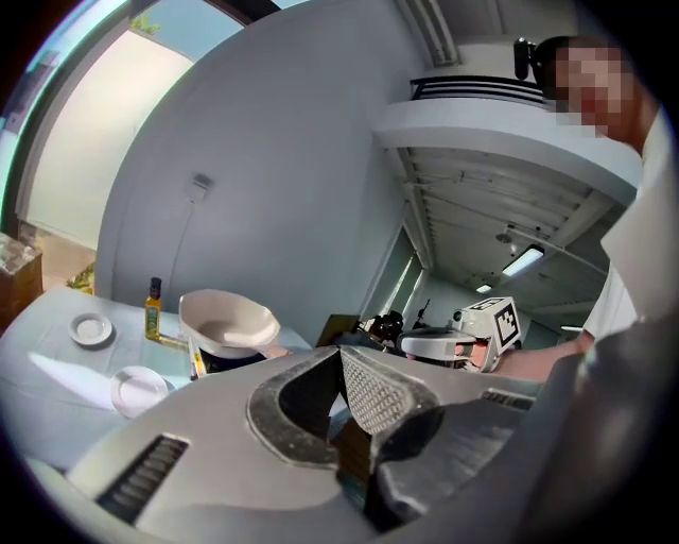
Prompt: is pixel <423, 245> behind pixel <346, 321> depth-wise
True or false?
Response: true

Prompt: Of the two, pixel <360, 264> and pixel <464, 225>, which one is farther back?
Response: pixel <464, 225>

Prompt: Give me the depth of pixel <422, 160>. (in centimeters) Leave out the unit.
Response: 143

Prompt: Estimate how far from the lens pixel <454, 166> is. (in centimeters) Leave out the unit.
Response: 125

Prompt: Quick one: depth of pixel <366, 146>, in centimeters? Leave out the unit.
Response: 113

